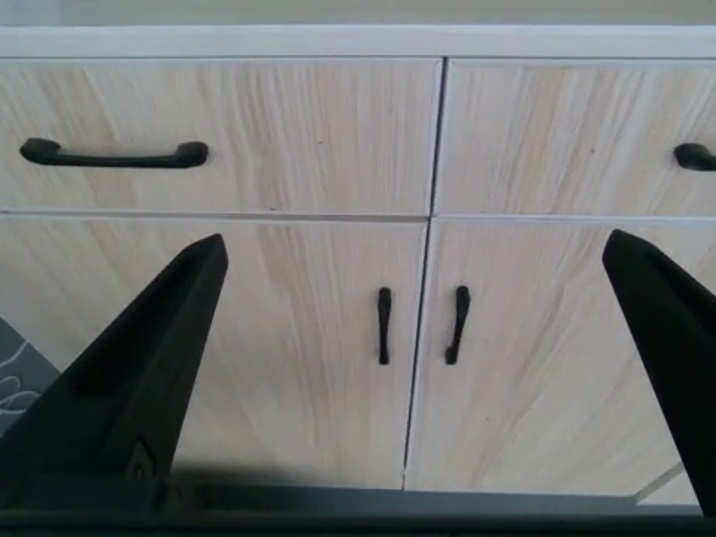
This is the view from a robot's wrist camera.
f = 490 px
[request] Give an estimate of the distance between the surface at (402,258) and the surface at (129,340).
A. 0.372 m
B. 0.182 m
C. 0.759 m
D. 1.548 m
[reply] A
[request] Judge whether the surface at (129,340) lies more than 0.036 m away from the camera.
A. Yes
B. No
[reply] A
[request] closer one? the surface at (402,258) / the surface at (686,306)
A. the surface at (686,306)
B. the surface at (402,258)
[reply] A
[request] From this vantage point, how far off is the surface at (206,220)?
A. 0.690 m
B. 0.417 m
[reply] B
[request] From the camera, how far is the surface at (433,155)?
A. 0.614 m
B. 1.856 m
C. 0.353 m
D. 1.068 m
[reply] C
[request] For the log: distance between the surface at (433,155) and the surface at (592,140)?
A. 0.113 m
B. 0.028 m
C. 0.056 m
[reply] A
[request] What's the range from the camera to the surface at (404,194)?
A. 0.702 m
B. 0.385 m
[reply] B
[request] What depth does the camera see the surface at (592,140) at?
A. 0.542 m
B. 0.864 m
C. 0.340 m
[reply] C
